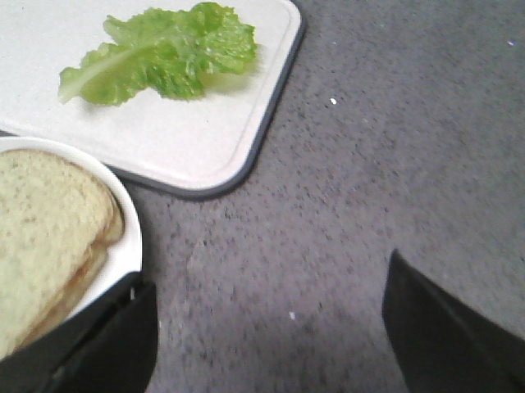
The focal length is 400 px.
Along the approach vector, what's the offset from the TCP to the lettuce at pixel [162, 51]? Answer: Roughly 25.1 cm.
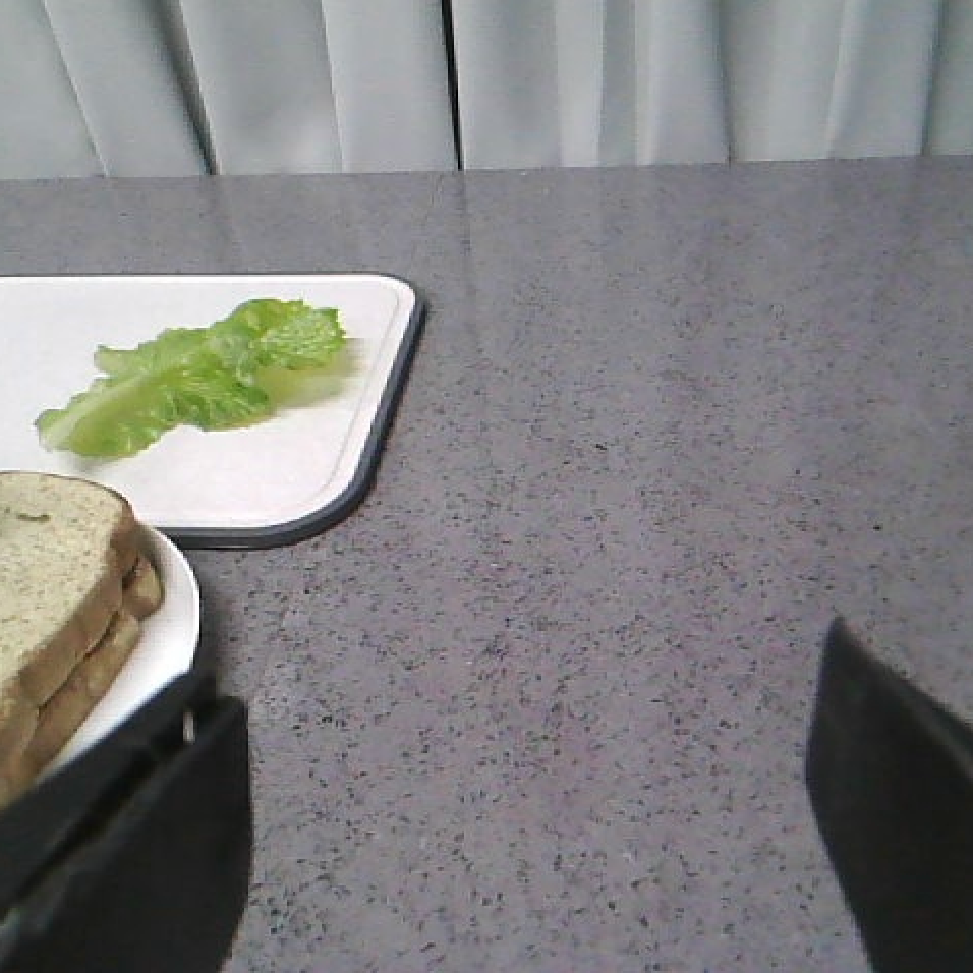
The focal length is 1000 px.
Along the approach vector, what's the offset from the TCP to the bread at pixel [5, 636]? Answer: Roughly 19.4 cm.
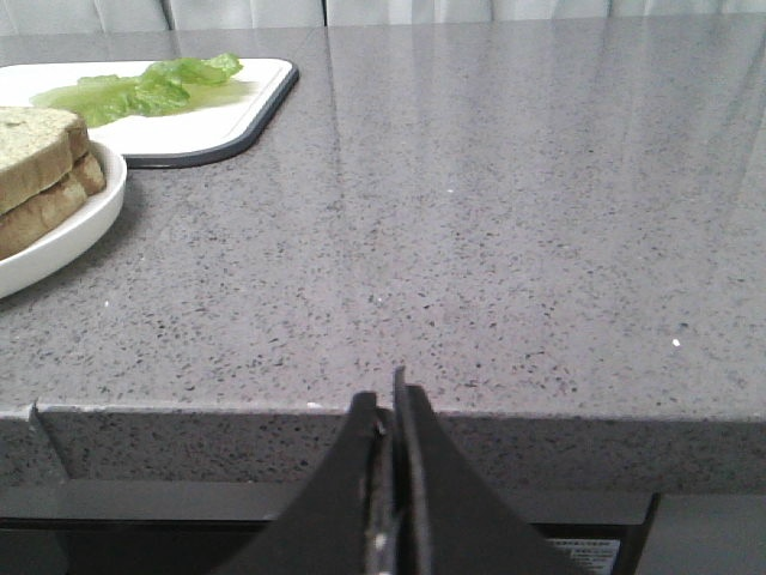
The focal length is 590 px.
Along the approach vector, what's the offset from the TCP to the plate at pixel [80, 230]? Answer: Roughly 15.8 cm.
